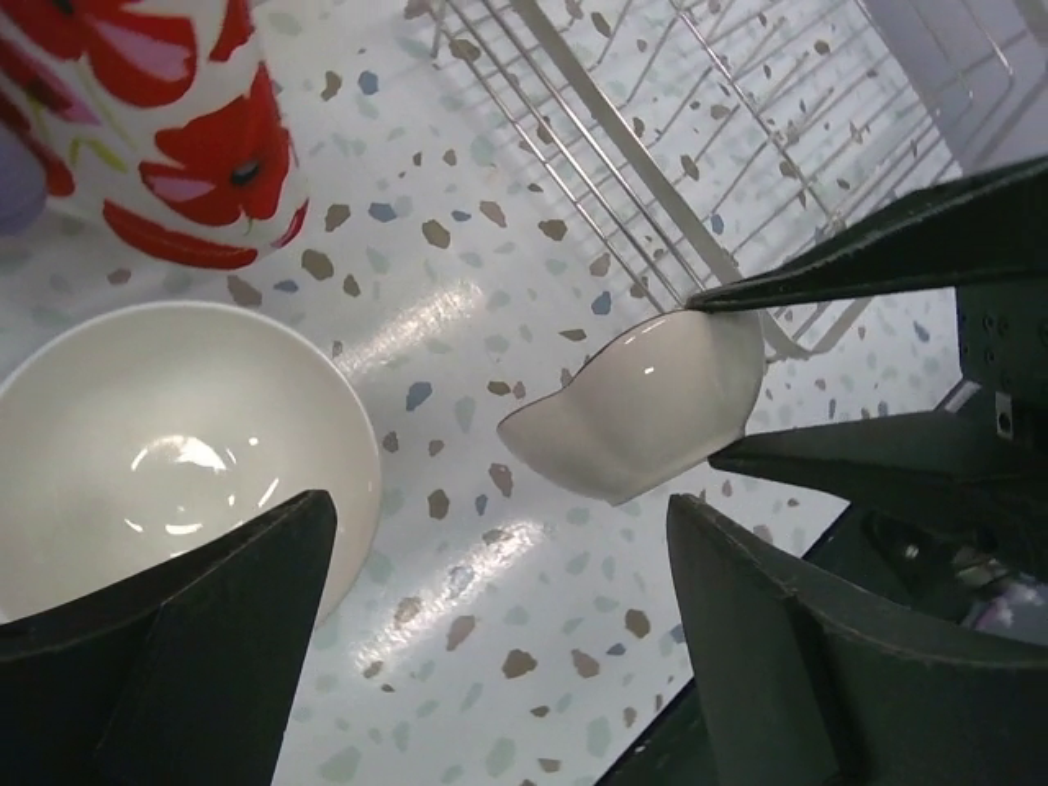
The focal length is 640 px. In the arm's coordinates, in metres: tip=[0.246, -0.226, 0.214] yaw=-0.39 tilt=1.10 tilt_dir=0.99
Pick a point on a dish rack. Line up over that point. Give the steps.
Dish rack: pixel (619, 144)
Where the gripper would land: (376, 525)
Offset right in the image ≈ 0.091 m
Offset up in the image ≈ 0.179 m
Image right, in the arm's axes = (cos(yaw), sin(yaw)) = (cos(-0.39), sin(-0.39)) = (0.925, -0.380)
Image up, in the arm's axes = (-sin(yaw), cos(yaw)) = (0.380, 0.925)
Move = offset right × image right + offset up × image up = 0.091 × (0.925, -0.380) + 0.179 × (0.380, 0.925) = (0.152, 0.131) m
Target = tip + move = (0.246, -0.226) + (0.152, 0.131) = (0.398, -0.095) m
Length of the move = √(0.152² + 0.131²) = 0.201 m
Lined up to begin with (within 0.02 m)? 0.201 ≥ 0.02, so no
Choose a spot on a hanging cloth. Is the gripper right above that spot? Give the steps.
Hanging cloth: pixel (197, 148)
Where the gripper would land: (376, 525)
Offset right in the image ≈ -0.078 m
Offset up in the image ≈ 0.098 m
Image right, in the arm's axes = (cos(yaw), sin(yaw)) = (cos(-0.39), sin(-0.39)) = (0.925, -0.380)
Image up, in the arm's axes = (-sin(yaw), cos(yaw)) = (0.380, 0.925)
Move = offset right × image right + offset up × image up = -0.078 × (0.925, -0.380) + 0.098 × (0.380, 0.925) = (-0.035, 0.120) m
Target = tip + move = (0.246, -0.226) + (-0.035, 0.120) = (0.211, -0.106) m
Length of the move = √((-0.035)² + 0.120²) = 0.125 m
Lined up (within 0.02 m)? 0.125 ≥ 0.02, so no
